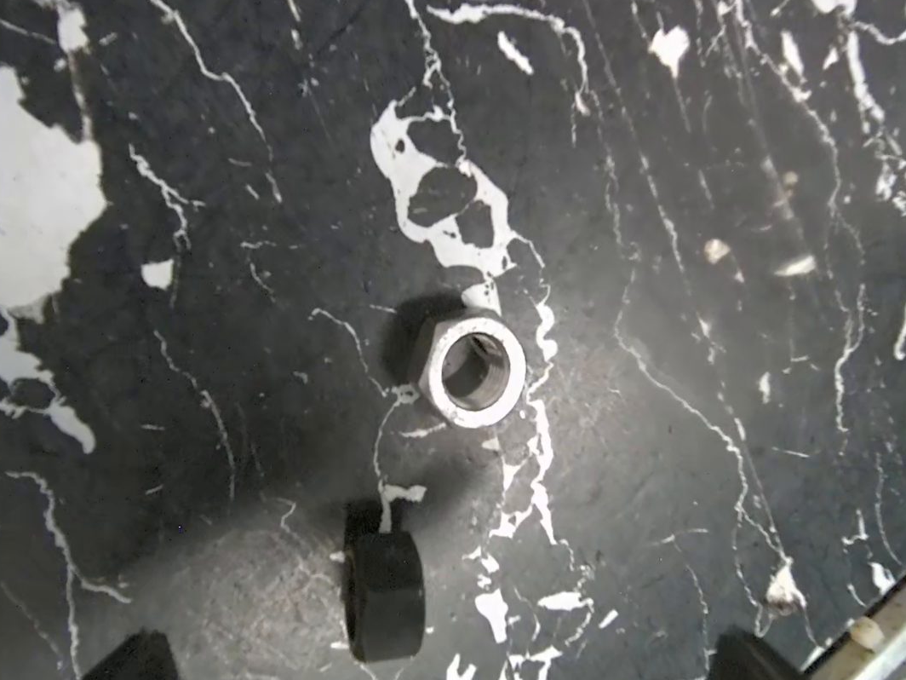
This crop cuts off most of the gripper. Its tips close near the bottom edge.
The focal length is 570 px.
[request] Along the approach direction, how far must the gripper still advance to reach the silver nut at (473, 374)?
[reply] ~0.057 metres
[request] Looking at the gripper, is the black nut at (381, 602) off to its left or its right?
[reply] Left
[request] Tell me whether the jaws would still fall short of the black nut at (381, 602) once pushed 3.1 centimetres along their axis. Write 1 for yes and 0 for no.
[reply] 0
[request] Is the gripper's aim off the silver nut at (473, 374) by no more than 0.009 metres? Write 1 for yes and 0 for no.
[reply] 0
